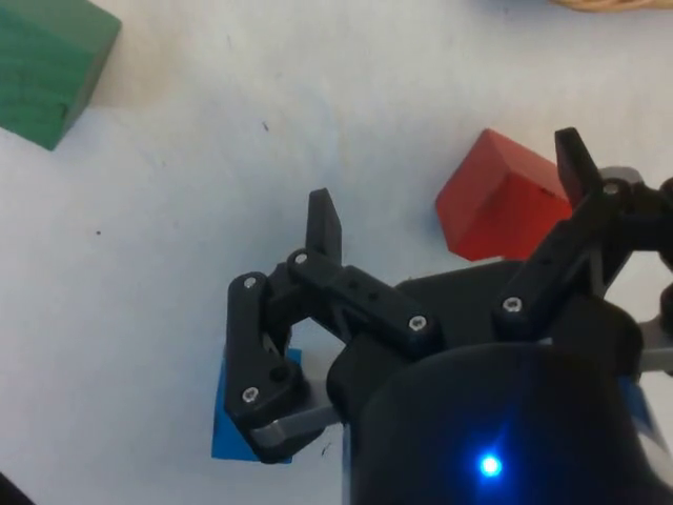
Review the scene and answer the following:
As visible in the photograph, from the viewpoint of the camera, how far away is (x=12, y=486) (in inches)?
18.73

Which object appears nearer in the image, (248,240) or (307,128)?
(307,128)

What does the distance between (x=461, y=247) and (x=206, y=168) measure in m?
0.14

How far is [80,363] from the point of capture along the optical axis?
40.7 cm

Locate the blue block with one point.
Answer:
(230, 428)

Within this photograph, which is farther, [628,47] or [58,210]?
[58,210]

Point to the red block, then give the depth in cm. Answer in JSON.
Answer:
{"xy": [501, 200], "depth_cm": 28.6}

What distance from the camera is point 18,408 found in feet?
1.41

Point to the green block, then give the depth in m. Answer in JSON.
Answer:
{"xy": [46, 62], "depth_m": 0.250}

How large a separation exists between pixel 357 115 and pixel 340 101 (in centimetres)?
1.1

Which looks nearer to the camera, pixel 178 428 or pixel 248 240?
pixel 248 240

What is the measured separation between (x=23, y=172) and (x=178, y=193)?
0.08 metres

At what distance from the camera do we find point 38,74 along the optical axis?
25.2 cm

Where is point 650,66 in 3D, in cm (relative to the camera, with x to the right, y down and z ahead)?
(14.9, -9.5, 30.9)

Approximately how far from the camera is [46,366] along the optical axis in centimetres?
40.8

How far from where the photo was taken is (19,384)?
1.364 ft

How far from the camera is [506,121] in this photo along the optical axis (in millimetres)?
323

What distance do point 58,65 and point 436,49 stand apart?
0.540ft

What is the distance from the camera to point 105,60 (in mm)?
295

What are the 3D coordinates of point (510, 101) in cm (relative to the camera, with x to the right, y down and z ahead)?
(8.4, -8.0, 31.7)
